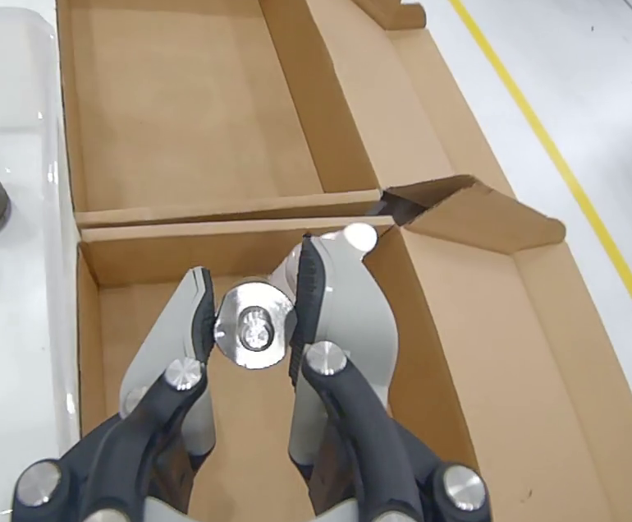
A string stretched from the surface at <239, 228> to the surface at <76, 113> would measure 17.6 cm.
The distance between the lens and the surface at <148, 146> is 32.0 cm.
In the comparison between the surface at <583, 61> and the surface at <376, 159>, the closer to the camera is the surface at <376, 159>.
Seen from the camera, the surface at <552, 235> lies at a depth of 42.6 cm.
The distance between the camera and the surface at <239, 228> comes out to 24.8 cm.
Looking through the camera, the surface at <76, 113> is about 29.1 cm away.
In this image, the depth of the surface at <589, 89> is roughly 222.4 cm.
